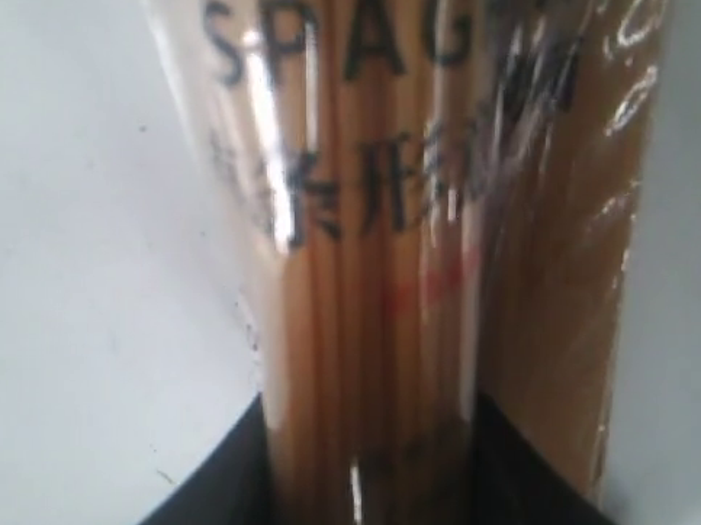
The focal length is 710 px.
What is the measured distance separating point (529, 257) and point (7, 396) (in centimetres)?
9.4

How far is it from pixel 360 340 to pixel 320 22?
0.036m

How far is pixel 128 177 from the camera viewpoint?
0.117m

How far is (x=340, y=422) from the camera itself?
8.9cm

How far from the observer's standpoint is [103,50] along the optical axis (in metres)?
0.109

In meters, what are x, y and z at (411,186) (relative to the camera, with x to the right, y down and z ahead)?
(0.007, -0.008, 0.079)

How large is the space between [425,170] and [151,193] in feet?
0.186

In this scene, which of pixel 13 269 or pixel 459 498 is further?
pixel 13 269

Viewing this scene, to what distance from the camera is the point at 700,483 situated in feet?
0.527

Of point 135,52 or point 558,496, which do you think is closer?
point 558,496

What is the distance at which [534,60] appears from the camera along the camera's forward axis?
107mm

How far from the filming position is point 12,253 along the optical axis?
119mm

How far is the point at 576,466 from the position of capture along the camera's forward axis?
5.70 inches

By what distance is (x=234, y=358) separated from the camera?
13.3 centimetres

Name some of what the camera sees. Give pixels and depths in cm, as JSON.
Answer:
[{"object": "packet", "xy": [410, 229], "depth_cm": 8.1}]

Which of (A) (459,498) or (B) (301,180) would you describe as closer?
(B) (301,180)

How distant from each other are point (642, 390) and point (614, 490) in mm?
26

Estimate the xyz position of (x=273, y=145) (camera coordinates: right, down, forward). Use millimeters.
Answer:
(-8, -13, 77)
